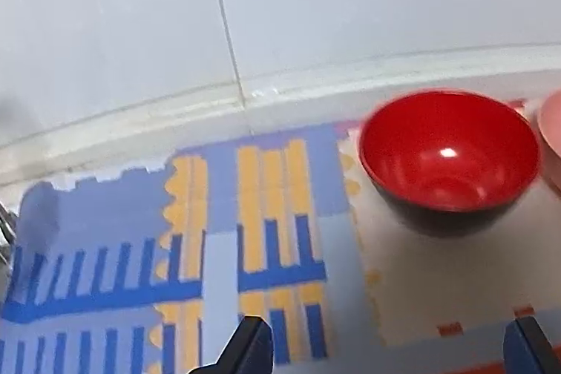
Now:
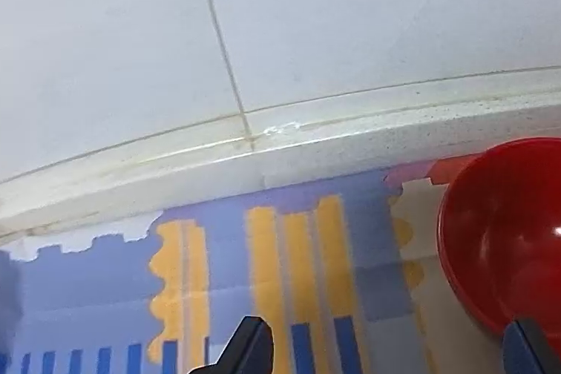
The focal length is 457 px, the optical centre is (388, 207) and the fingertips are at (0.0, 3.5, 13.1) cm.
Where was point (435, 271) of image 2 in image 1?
[366, 186]
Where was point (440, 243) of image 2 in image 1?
[363, 160]
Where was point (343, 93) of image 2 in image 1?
[309, 67]
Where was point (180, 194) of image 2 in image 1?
[189, 138]
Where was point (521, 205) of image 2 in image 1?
[419, 135]
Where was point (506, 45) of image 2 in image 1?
[426, 33]
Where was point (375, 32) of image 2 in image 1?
[329, 24]
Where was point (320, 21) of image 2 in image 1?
[292, 17]
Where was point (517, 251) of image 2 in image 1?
[419, 165]
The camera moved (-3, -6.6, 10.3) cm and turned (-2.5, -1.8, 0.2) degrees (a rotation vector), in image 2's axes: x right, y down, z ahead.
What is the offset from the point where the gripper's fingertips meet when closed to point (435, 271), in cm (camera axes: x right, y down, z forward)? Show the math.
Match in image 1: (366, 186)
Lens distortion: small
Without the rotation = (366, 186) rotated by (2.5, 1.8, -0.2) degrees = (380, 166)
Parallax in y = 166 - 271 = -105 px
Pixels from centre = 166 - 207 = -41 px
Depth = (focal length * move down - pixels from centre * move ahead) / parallax = (457 * (-6.6) - (-41) * 10.3) / (-105) = (-3016.2 - (-422.3)) / (-105) = -2593.9 / (-105) = 24.7 cm
Right of the camera = (x - centre x) * depth / focal length = (435 - 388) * 24.7 / 457 = 2.5 cm
Down from the camera = (y - centre y) * depth / focal length = (271 - 207) * 24.7 / 457 = 3.5 cm
Offset = (right, down, depth) - fingertips = (2.5, 3.5, 24.7) - (0.0, 3.5, 13.1) = (2.5, 0.0, 11.6) cm
Between the fingers? no
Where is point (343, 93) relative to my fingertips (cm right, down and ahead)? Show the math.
Match in image 1: (309, 67)
Lens distortion: too large to triangulate
Depth by eye ≈ 25.5 cm
Right of the camera = (x - centre x) * depth / focal length = (343 - 388) * 25.5 / 457 = -2.5 cm
Down from the camera = (y - centre y) * depth / focal length = (93 - 207) * 25.5 / 457 = -6.4 cm
Offset = (right, down, depth) - fingertips = (-2.5, -6.4, 25.5) - (0.0, 3.5, 13.1) = (-2.5, -9.9, 12.4) cm
Between the fingers? no
